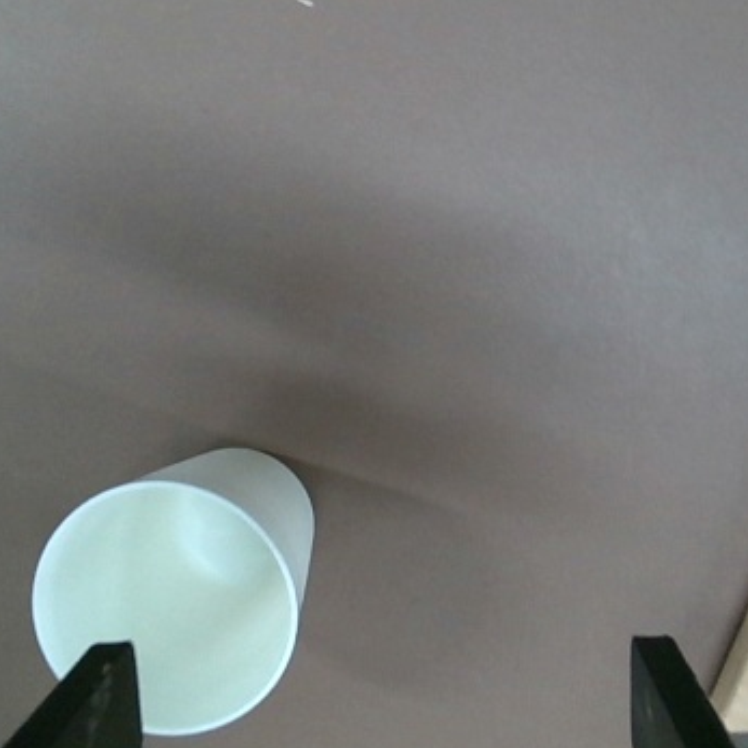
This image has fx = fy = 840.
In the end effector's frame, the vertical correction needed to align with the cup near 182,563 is 3.8 centimetres down.
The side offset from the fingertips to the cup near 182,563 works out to 8.3 centimetres to the left.
